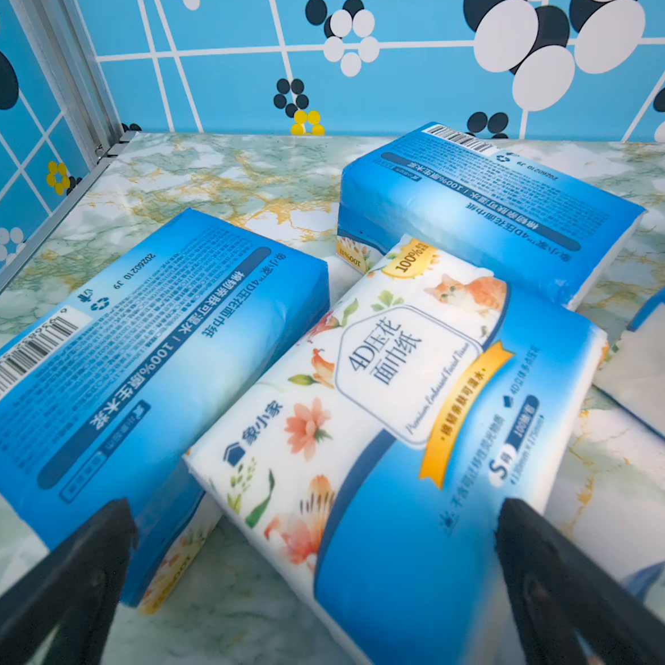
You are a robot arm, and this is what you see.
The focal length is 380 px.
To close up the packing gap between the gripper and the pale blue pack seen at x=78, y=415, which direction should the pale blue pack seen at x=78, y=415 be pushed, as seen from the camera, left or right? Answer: Right
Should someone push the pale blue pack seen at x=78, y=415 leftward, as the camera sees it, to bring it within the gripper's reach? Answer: No
